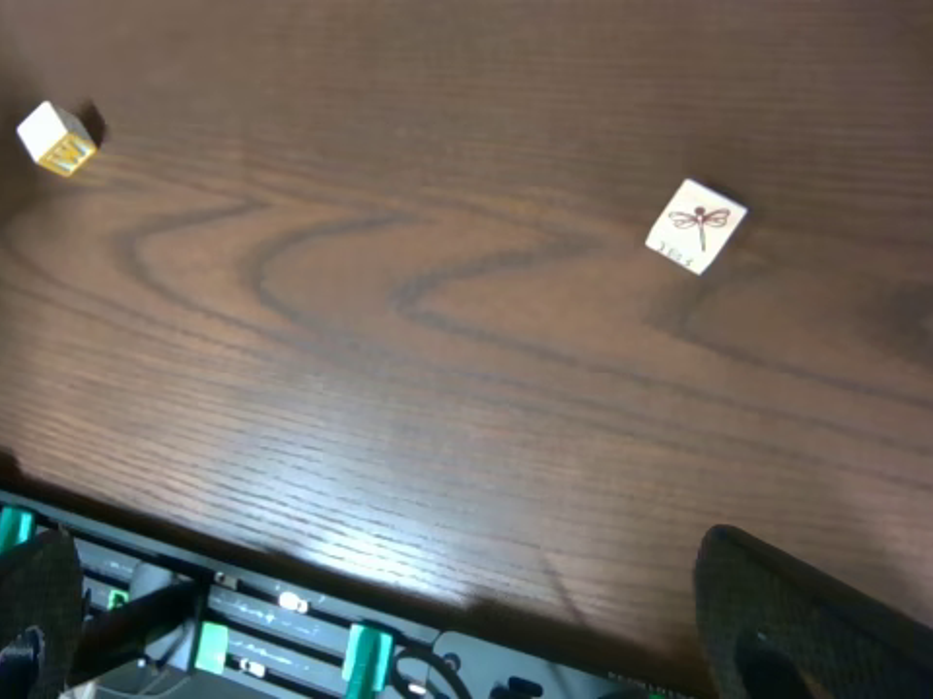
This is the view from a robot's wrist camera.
Query: Give me the range from the camera to the cube at (x=55, y=134).
[A] 4.9in
[B] 15.8in
[C] 2.8in
[D] 8.8in
Result: B
Query: Say the move that gets the fingers lined up with the cube at (x=55, y=134).
[A] 8.2in left, 1.1in down
[B] 8.2in right, 1.1in up
[C] 8.2in left, 1.1in up
[D] 8.2in right, 1.1in down
Result: C
